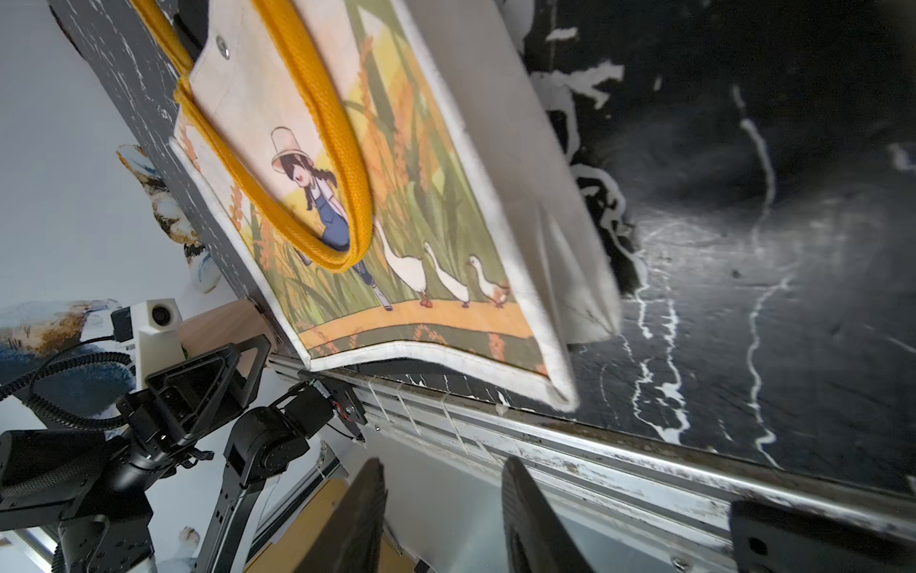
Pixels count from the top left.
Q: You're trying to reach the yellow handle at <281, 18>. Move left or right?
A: For the yellow handle at <281, 18>, it's left.
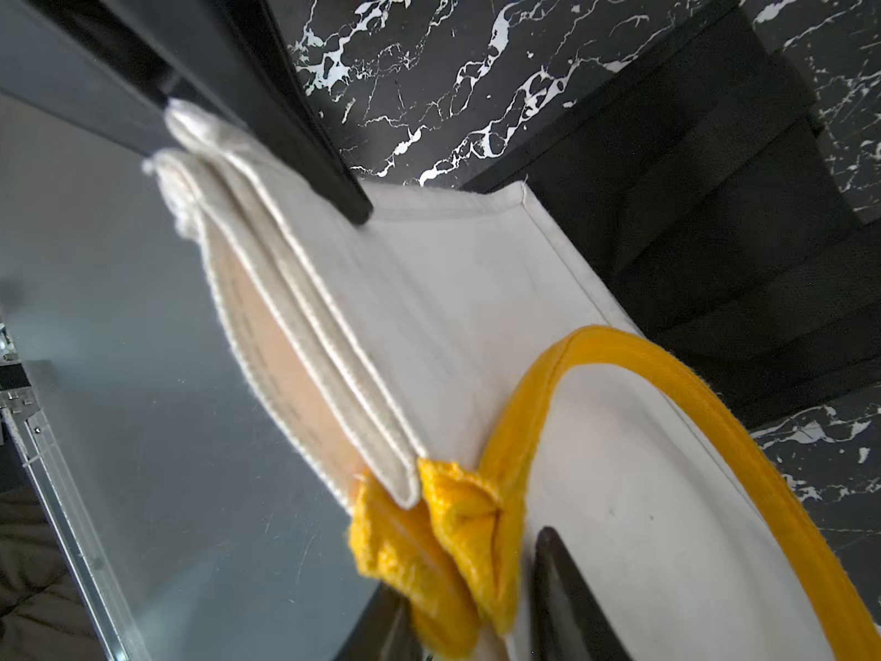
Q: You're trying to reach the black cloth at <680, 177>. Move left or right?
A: For the black cloth at <680, 177>, it's right.
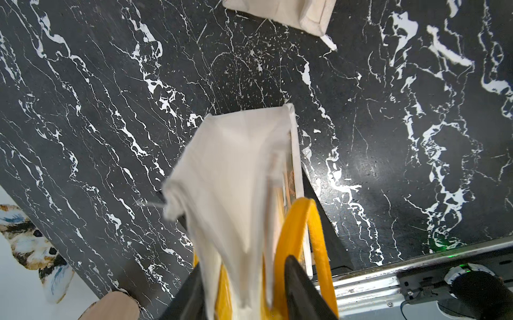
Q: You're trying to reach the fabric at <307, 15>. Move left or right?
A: For the fabric at <307, 15>, it's right.
